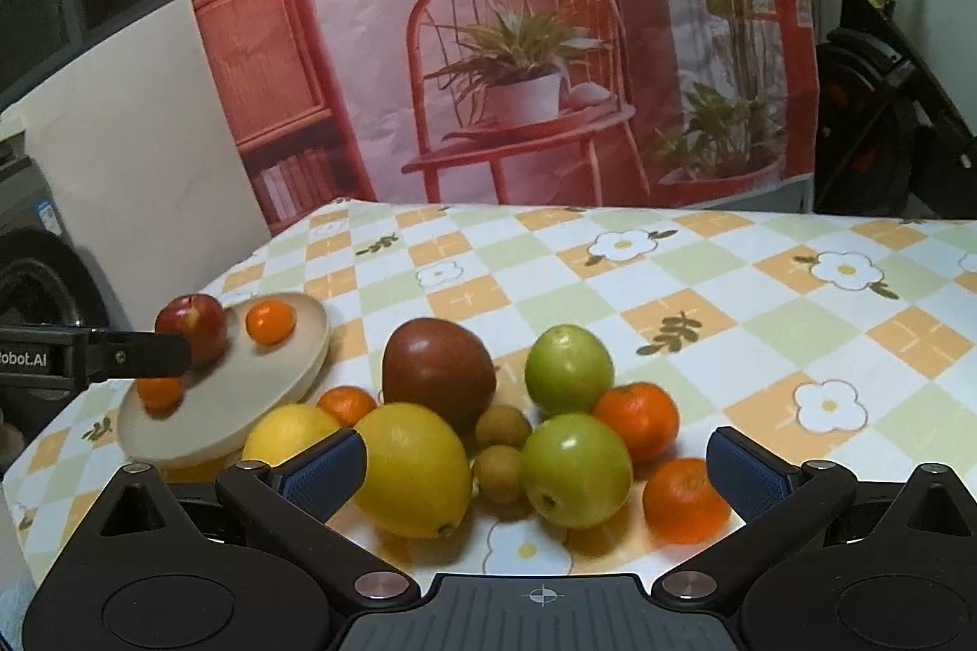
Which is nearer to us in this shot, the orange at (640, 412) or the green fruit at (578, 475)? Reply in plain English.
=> The green fruit is closer.
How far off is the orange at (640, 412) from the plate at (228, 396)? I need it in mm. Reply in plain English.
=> About 300 mm apart.
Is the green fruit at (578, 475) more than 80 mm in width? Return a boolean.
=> false
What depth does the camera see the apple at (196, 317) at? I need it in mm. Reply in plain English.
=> Estimated at 352 mm.
